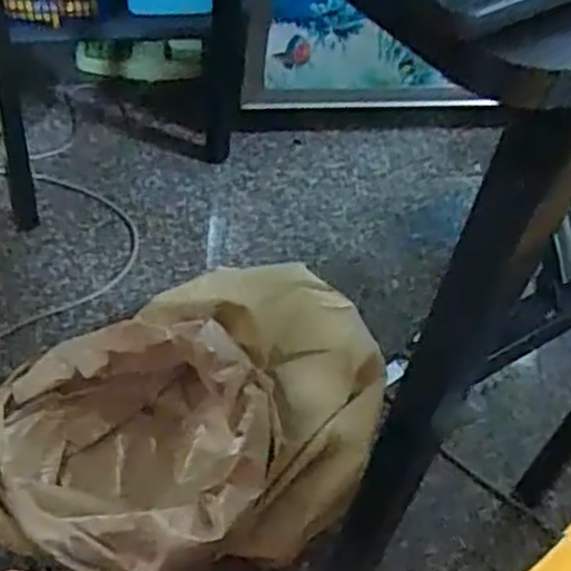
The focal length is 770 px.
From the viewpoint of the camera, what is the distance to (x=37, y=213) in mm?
1215

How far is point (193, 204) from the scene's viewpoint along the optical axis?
1282mm

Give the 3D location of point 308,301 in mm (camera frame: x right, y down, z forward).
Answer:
(29, 20, 997)

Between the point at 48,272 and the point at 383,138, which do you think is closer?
the point at 48,272

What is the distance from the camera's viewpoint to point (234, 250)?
4.049ft

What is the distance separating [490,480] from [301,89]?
716 millimetres

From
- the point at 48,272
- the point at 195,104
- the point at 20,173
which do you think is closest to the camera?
the point at 48,272

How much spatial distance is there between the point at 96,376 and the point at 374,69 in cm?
70.5

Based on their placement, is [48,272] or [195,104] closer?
[48,272]

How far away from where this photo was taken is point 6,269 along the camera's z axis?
113.7 cm

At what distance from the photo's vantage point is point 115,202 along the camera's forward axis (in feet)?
4.115

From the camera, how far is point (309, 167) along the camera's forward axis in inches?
53.79

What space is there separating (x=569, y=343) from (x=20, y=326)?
2.568ft

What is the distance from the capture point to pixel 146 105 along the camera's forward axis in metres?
1.422

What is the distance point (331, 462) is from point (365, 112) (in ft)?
2.423

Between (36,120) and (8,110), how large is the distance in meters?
0.066

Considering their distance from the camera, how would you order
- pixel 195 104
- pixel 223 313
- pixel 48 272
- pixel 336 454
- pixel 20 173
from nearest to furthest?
pixel 336 454 < pixel 223 313 < pixel 48 272 < pixel 20 173 < pixel 195 104

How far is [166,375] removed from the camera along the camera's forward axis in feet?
3.384

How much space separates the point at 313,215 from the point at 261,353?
1.324 feet

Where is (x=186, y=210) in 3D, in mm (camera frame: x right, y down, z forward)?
(-164, -122, 1268)

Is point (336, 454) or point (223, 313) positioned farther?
point (223, 313)

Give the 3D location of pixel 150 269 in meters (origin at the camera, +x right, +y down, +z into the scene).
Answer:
(-0.206, -0.024, 1.169)

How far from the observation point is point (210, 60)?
55.85 inches
